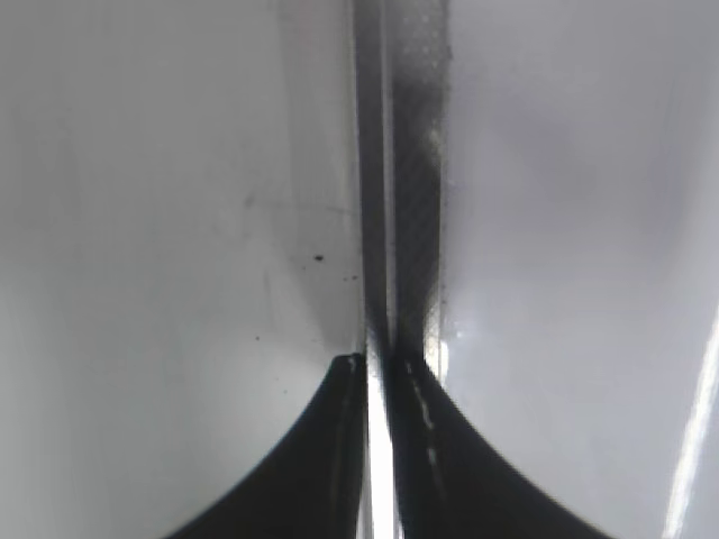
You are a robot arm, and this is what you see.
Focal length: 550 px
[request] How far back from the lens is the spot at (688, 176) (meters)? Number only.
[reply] 0.113
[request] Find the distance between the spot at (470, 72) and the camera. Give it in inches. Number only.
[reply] 4.0
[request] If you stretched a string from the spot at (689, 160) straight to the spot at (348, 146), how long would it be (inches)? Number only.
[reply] 2.7
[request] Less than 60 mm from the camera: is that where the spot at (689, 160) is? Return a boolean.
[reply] false
